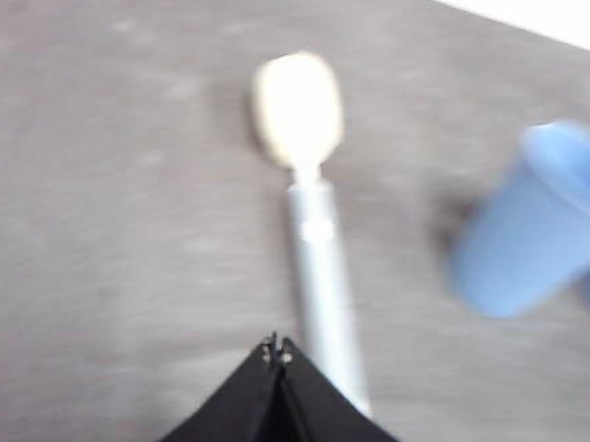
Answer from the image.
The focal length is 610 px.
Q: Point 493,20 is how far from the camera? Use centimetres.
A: 84.3cm.
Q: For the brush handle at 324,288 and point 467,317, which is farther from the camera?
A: Point 467,317.
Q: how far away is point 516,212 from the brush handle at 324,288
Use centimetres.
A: 12.1cm.
